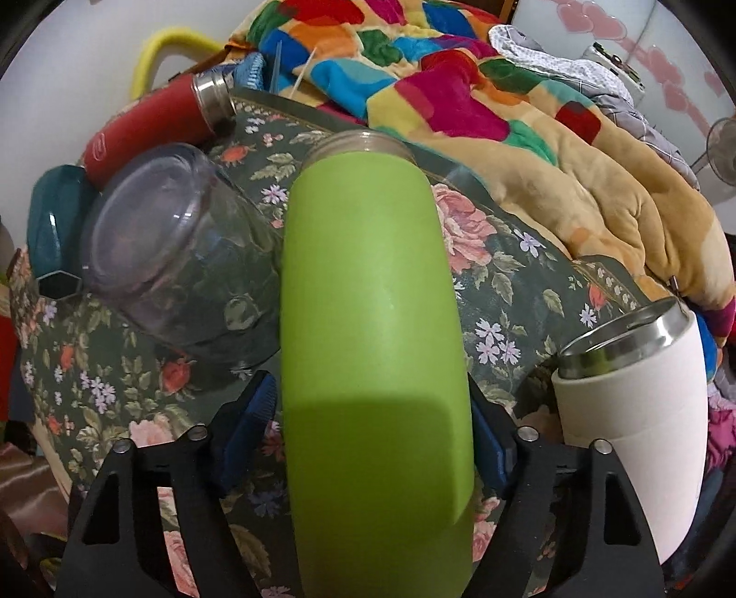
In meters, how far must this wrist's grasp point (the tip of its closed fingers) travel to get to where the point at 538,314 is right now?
0.104

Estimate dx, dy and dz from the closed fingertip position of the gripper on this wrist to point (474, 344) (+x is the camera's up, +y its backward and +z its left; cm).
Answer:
(1.6, -0.3, -5.6)

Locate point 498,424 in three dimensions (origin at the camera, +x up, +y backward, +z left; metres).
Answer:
(-0.038, -0.076, -0.044)

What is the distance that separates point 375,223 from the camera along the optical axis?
3.24 inches

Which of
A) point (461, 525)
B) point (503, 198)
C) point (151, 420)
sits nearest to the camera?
point (461, 525)

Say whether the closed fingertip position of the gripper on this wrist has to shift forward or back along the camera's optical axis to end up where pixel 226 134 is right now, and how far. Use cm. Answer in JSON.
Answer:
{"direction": "forward", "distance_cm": 4.9}

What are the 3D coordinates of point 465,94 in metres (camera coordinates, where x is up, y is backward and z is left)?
(0.306, -0.309, -0.155)

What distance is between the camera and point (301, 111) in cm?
29.6

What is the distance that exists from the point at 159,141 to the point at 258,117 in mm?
82

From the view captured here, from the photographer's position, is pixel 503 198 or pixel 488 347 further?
pixel 503 198

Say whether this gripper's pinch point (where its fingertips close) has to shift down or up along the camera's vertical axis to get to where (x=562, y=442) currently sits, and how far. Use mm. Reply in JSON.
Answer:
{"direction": "down", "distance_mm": 40}

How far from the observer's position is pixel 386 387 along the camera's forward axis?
0.069m

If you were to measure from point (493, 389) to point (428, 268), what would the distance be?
0.082 metres

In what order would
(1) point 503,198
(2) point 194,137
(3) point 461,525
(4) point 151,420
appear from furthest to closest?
(1) point 503,198 > (2) point 194,137 > (4) point 151,420 > (3) point 461,525

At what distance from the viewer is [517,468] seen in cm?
6.1

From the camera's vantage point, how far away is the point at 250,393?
9.1 centimetres

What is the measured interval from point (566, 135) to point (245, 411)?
1.713 ft

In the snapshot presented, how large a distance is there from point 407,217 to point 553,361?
0.385 ft

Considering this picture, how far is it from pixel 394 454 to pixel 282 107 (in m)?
0.399

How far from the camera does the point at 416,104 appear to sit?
0.930 ft

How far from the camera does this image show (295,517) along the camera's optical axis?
0.226 ft

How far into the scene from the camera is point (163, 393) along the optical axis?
0.403ft

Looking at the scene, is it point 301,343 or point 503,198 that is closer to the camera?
point 301,343

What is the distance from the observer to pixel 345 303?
0.250 feet

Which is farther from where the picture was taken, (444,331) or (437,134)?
(437,134)

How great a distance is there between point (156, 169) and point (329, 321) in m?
0.073

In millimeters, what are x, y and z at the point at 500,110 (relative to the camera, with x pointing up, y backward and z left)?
(298, -322, -218)
